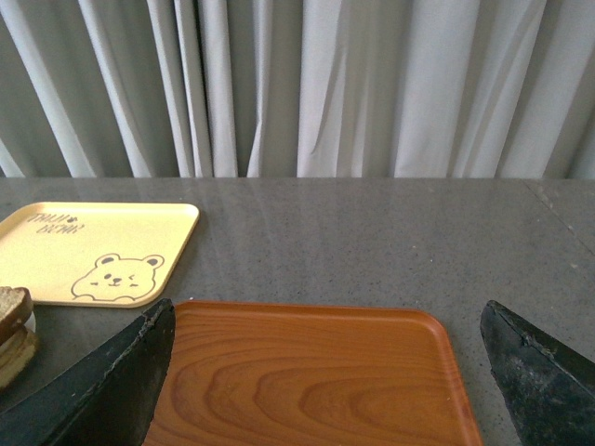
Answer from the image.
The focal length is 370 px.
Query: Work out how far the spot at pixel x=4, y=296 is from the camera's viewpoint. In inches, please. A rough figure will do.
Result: 13 inches.
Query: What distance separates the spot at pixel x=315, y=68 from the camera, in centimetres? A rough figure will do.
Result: 58 centimetres.
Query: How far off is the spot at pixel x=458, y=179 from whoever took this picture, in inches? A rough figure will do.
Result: 27 inches.
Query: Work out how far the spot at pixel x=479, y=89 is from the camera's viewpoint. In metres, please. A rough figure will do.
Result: 0.59 metres.
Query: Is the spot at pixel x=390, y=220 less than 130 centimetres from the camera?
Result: Yes.
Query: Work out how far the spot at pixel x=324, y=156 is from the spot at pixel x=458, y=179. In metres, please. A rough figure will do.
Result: 0.25 metres.
